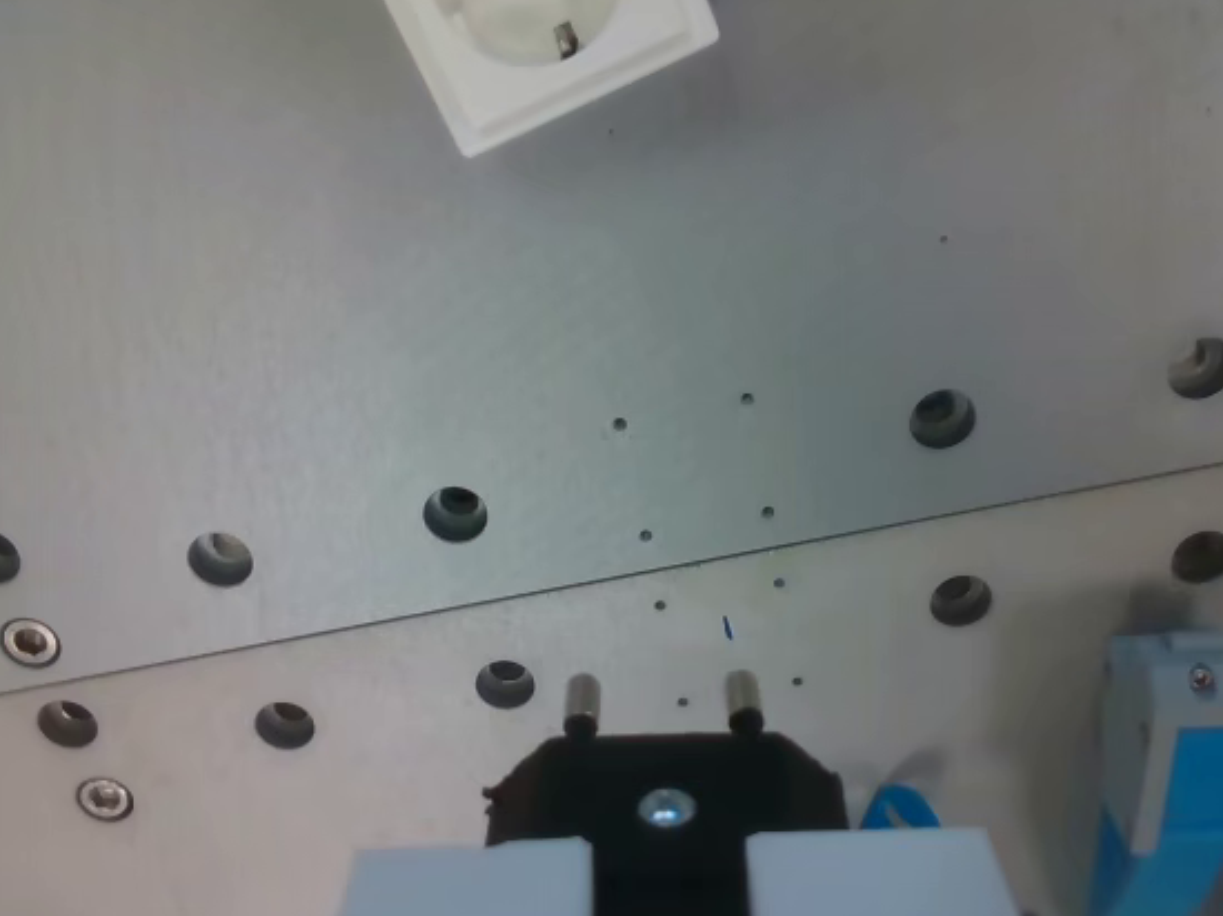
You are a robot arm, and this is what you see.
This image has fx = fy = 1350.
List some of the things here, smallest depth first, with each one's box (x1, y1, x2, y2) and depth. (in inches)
1. metal screw: [0, 618, 60, 667], 16.0 in
2. metal screw: [76, 778, 133, 823], 17.2 in
3. blue plastic part: [861, 785, 941, 829], 17.3 in

